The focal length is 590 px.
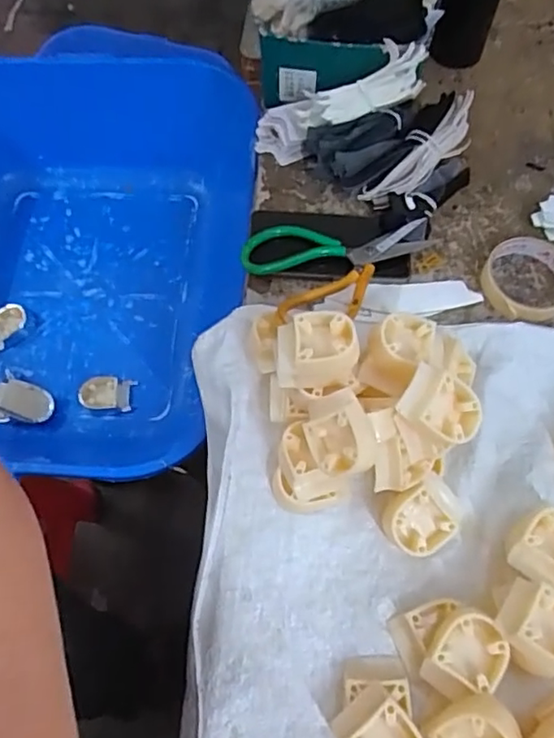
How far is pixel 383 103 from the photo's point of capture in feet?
1.97

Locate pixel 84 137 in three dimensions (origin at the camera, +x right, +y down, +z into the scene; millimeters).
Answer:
(-304, -367, 927)

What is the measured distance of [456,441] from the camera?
443 mm

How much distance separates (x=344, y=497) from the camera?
1.653ft

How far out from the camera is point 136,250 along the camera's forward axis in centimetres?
90.6

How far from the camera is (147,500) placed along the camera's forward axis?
4.049 ft

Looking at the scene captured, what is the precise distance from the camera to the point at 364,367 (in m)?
0.50

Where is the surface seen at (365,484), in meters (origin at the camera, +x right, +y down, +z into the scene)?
(0.075, 0.097, 0.507)

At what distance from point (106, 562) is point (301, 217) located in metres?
0.84

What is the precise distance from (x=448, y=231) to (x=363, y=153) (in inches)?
4.85

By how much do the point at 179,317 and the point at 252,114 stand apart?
1.049ft

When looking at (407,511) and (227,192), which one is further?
(227,192)

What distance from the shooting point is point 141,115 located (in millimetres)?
903

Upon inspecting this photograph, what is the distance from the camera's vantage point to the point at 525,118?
69.1 cm

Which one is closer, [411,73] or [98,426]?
[411,73]

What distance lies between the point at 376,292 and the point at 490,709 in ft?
1.16

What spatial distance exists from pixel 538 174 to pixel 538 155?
0.03 metres

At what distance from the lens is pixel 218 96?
86.1 centimetres

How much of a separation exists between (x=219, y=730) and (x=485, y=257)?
18.91 inches

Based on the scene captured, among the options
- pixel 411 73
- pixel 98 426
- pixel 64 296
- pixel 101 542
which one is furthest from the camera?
pixel 101 542

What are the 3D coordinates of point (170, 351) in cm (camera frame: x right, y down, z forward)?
(-15.1, -2.6, 84.1)

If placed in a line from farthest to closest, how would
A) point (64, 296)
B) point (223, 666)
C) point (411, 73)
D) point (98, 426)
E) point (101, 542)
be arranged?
1. point (101, 542)
2. point (64, 296)
3. point (98, 426)
4. point (411, 73)
5. point (223, 666)

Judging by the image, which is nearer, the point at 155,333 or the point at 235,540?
the point at 235,540
